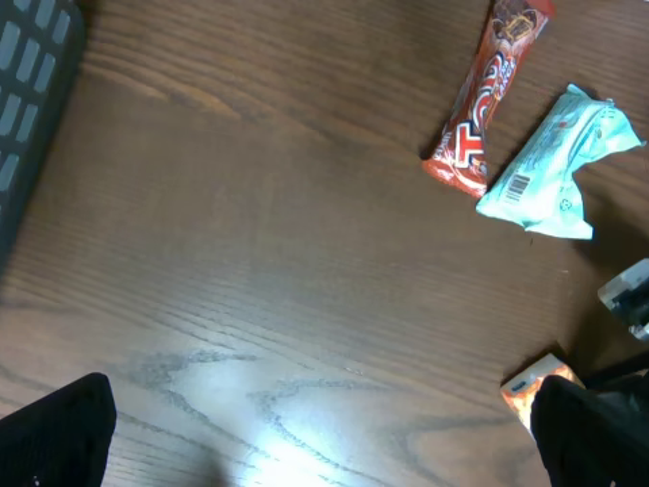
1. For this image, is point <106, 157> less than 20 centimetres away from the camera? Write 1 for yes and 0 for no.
0
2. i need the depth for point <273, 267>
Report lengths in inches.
Its depth is about 14.1 inches.
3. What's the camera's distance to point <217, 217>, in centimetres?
About 35.7 centimetres.
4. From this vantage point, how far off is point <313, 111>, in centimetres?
Roughly 36.0 centimetres.
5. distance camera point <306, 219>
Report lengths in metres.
The depth is 0.360 metres.
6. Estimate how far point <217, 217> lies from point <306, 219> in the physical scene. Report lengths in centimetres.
It's about 7.3 centimetres.
